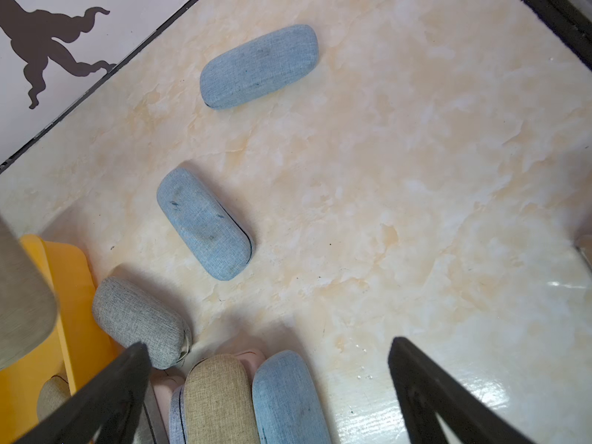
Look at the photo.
- Which is farther from the spot the photo was taken from, point [325, 389] or point [331, 114]?
= point [331, 114]
- Kindly provide the distance between point [312, 267] and point [331, 114]. Answer in inches. Leave out the unit.
= 6.9
- For point [64, 316] and point [149, 14], which is farther from the camera?
= point [149, 14]
- Estimate the real-world distance between point [149, 14] and point [325, 389]. Answer in inches. Leave out the unit.
= 23.1
- Checking: how far is point [312, 267] from my camera right now in inches? Leave out the unit.
= 11.2
- Can you see whether point [439, 31] or point [155, 111] is farther from the camera?
= point [155, 111]
